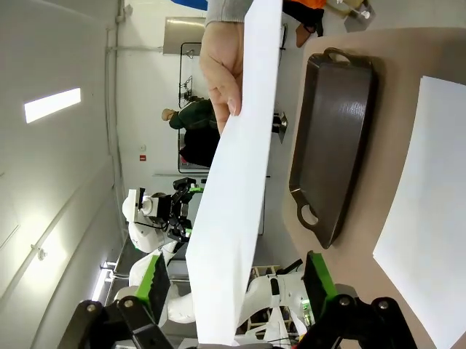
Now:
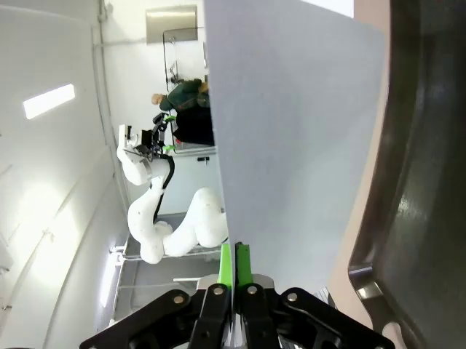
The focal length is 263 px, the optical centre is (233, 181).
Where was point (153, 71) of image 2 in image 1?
[166, 83]
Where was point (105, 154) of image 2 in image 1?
[106, 165]
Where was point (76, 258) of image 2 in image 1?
[66, 274]
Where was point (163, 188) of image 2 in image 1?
[173, 252]
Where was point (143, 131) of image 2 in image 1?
[160, 200]
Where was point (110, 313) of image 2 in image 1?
hidden
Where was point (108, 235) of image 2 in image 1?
[100, 250]
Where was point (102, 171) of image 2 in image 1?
[101, 182]
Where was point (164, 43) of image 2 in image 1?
[182, 56]
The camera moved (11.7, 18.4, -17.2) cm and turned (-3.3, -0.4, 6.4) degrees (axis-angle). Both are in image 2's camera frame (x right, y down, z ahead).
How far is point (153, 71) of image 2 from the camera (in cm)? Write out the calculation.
In image 1: (166, 83)
Lens distortion: too large to triangulate
Depth by eye: about 383.2 cm
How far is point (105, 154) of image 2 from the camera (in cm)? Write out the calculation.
In image 1: (106, 165)
Lens distortion: too large to triangulate
Depth by eye: about 401.5 cm
